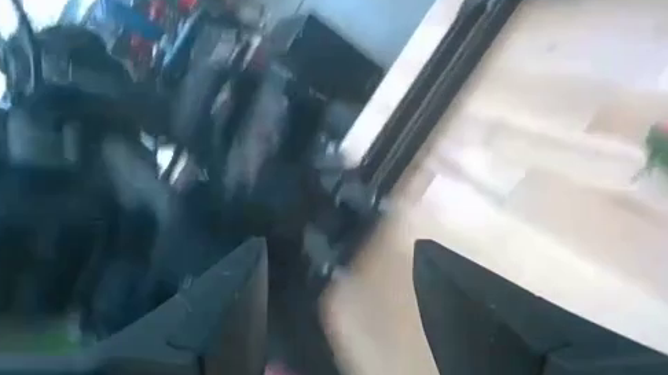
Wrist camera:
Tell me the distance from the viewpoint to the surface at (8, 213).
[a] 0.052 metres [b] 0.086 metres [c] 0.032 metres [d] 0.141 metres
d
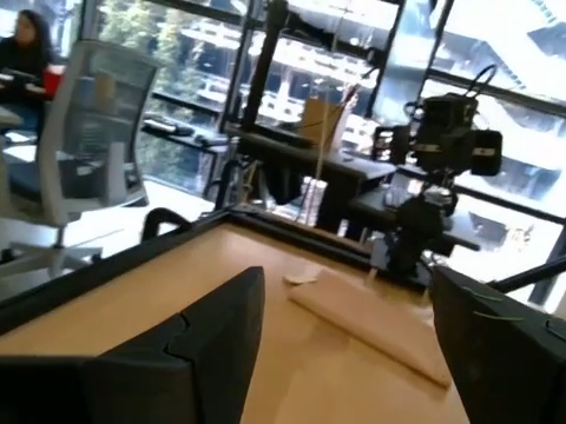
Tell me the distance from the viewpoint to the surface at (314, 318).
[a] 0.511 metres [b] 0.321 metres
a
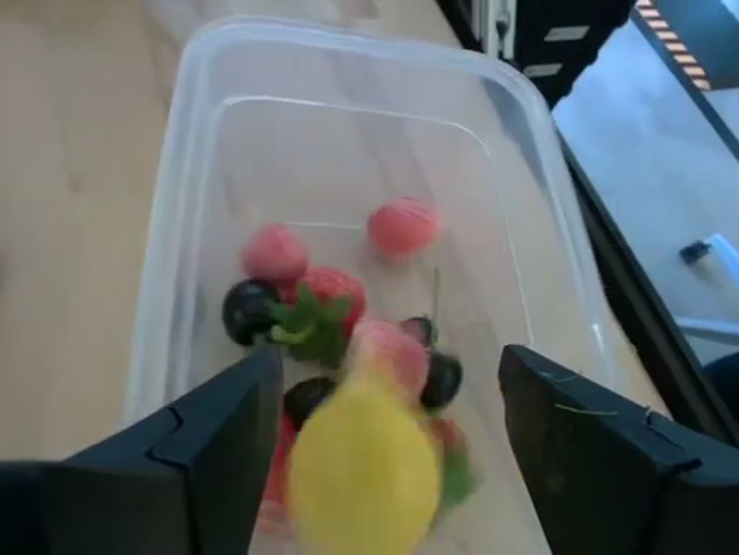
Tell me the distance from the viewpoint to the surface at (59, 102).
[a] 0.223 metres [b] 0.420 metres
a
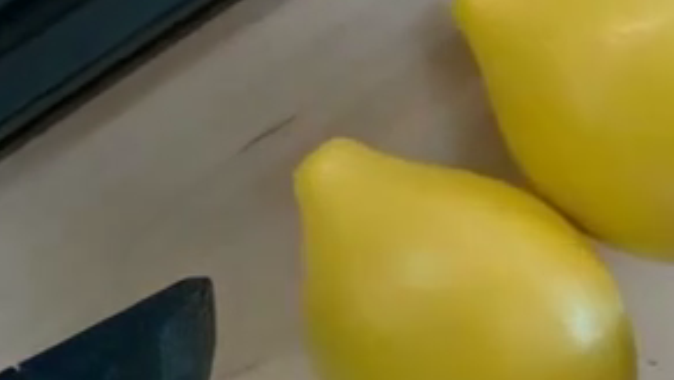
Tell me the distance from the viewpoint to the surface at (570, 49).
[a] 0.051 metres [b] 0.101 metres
b
